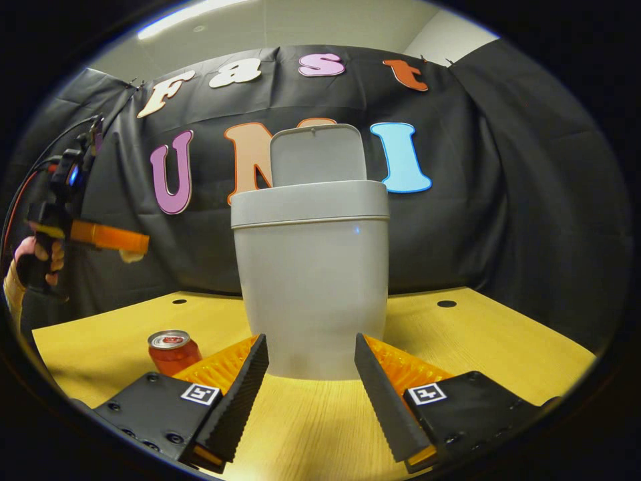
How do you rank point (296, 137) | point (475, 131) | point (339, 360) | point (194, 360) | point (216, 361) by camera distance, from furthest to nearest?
1. point (475, 131)
2. point (296, 137)
3. point (339, 360)
4. point (194, 360)
5. point (216, 361)

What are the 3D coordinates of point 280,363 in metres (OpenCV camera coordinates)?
(-0.056, 0.201, 0.259)

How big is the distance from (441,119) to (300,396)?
3.217 feet

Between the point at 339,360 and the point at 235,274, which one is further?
the point at 235,274

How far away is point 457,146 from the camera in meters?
0.574

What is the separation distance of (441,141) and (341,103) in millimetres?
375

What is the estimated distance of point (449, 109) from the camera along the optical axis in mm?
583

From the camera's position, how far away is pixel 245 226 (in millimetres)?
236

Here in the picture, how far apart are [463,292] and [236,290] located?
2.564 ft

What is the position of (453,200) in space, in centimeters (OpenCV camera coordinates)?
(42.1, -14.8, 57.8)

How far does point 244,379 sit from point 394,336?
39.4 centimetres

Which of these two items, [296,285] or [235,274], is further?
[235,274]

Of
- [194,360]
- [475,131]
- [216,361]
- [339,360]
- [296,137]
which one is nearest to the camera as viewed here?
[216,361]

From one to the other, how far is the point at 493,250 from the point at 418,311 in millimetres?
395

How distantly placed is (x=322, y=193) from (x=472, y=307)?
1.765ft

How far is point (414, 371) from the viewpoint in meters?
0.085

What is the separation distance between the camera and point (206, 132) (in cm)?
56.4

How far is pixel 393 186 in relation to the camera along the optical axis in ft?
2.013

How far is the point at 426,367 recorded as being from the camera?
0.281 ft

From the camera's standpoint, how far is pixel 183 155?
516mm

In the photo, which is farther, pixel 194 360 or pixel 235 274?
pixel 235 274

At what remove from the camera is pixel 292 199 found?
0.225 meters

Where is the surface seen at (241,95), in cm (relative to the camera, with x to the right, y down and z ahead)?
(-27.8, -59.7, 56.6)
